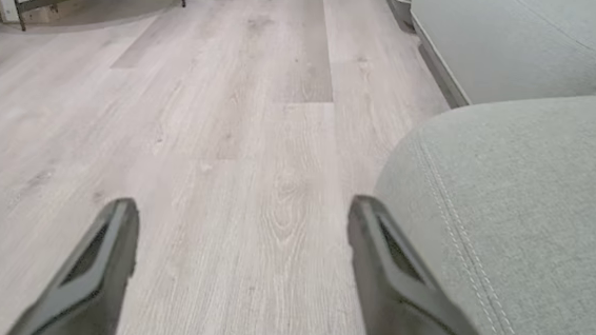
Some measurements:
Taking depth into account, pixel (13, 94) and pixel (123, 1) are 115 cm apart.
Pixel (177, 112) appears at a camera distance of 140 cm.
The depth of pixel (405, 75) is 157 cm.
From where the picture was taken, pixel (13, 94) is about 155 cm away.
